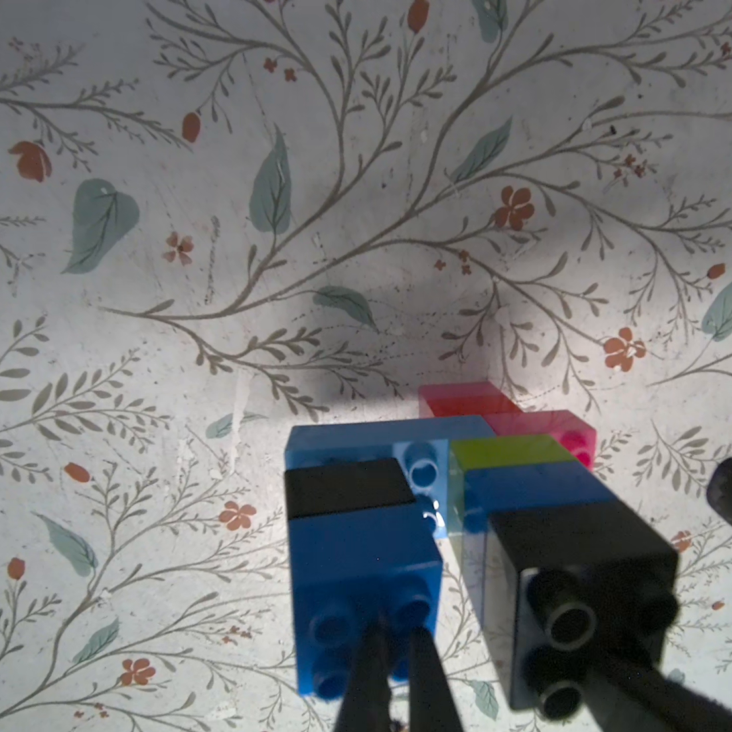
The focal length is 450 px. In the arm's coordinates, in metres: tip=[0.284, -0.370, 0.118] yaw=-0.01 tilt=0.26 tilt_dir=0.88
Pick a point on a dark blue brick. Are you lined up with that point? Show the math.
Dark blue brick: at (366, 572)
Spot straight below the gripper: (370, 458)
Offset right in the image ≈ -0.009 m
Offset up in the image ≈ 0.020 m (as if seen from straight overhead; perspective puts the point's pixel below the landing spot)
Image right, in the arm's axes = (cos(yaw), sin(yaw)) = (cos(-0.01), sin(-0.01)) = (1.000, -0.010)
Image up, in the arm's axes = (-sin(yaw), cos(yaw)) = (0.010, 1.000)
Move = offset right × image right + offset up × image up = -0.009 × (1.000, -0.010) + 0.020 × (0.010, 1.000) = (-0.009, 0.020) m
Target = tip + move = (0.284, -0.370) + (-0.009, 0.020) = (0.275, -0.350) m
Distance to move = √((-0.009)² + 0.020²) = 0.022 m
Lined up (within 0.02 m)? 0.022 ≥ 0.02, so no
